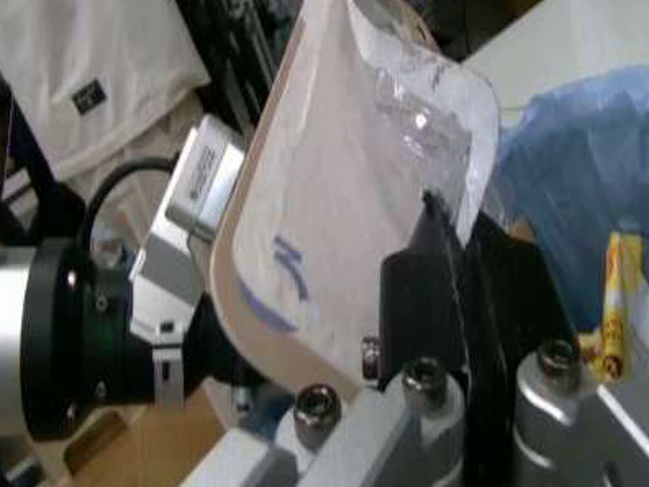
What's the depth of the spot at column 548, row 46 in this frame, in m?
Depth: 0.485 m.
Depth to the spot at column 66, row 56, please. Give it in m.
0.921 m, roughly.
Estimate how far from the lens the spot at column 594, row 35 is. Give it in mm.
Somewhere near 450 mm.
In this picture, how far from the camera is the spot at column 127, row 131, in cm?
Looks like 95.3 cm.
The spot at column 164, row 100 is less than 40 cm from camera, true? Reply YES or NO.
NO
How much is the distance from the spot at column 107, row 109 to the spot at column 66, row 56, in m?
I'd say 0.085 m.
